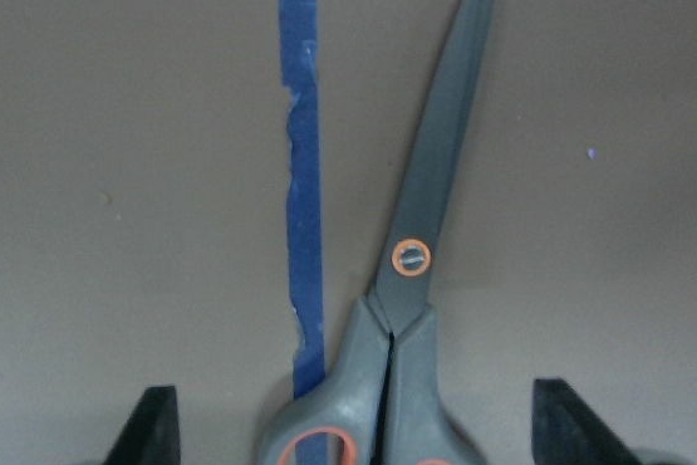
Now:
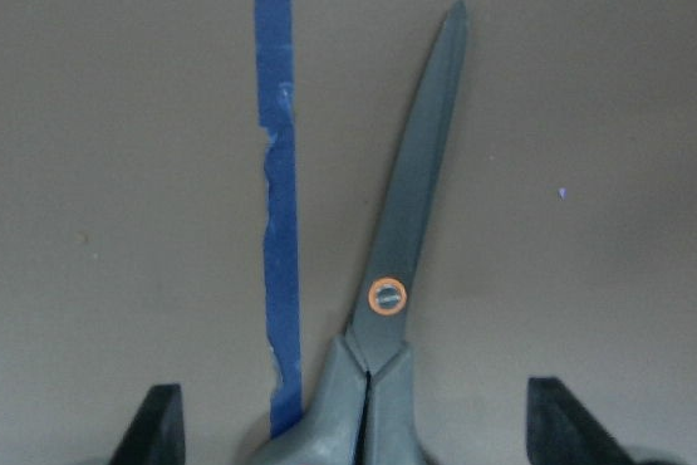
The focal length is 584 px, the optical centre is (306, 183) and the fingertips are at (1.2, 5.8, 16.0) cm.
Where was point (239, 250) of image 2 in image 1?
[261, 211]
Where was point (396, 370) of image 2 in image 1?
[419, 331]
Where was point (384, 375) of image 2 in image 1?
[407, 337]
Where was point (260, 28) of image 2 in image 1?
out of view
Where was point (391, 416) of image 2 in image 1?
[414, 378]
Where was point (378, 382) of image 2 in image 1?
[401, 344]
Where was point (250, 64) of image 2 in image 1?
[273, 22]
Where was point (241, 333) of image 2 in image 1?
[263, 294]
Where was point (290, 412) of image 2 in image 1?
[313, 374]
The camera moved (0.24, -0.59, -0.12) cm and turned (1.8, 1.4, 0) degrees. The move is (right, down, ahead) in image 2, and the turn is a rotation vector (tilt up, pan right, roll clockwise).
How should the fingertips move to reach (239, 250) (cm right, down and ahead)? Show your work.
Match in image 1: (261, 211)
Lens distortion: small
Corrected for the turn = (261, 211) rotated by (-1.8, -1.4, 0) degrees = (247, 230)
Shift in y = 230 - 250 = -20 px
Pixels from centre = 230 - 183 = 47 px
Depth = (focal length * move down - pixels from centre * move ahead) / shift = (584 * (-0.59) - 47 * (-0.12)) / (-20) = (-344.56 - (-5.64)) / (-20) = -338.92 / (-20) = 16.9 cm
Right of the camera = (x - centre x) * depth / focal length = (239 - 306) * 16.9 / 584 = -1.9 cm
Down from the camera = (y - centre y) * depth / focal length = (250 - 183) * 16.9 / 584 = 1.9 cm
Offset = (right, down, depth) - fingertips = (-1.9, 1.9, 16.9) - (1.2, 5.8, 16.0) = (-3.1, -3.9, 0.9) cm
Between the fingers? no
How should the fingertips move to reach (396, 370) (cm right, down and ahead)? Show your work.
Match in image 1: (419, 331)
Lens distortion: small
Corrected for the turn = (419, 331) rotated by (-1.8, -1.4, 0) degrees = (405, 350)
Shift in y = 350 - 370 = -20 px
Pixels from centre = 350 - 183 = 167 px
Depth = (focal length * move down - pixels from centre * move ahead) / shift = (584 * (-0.59) - 167 * (-0.12)) / (-20) = (-344.56 - (-20.04)) / (-20) = -324.52 / (-20) = 16.2 cm
Right of the camera = (x - centre x) * depth / focal length = (396 - 306) * 16.2 / 584 = 2.5 cm
Down from the camera = (y - centre y) * depth / focal length = (370 - 183) * 16.2 / 584 = 5.2 cm
Offset = (right, down, depth) - fingertips = (2.5, 5.2, 16.2) - (1.2, 5.8, 16.0) = (1.3, -0.6, 0.2) cm
Between the fingers? yes
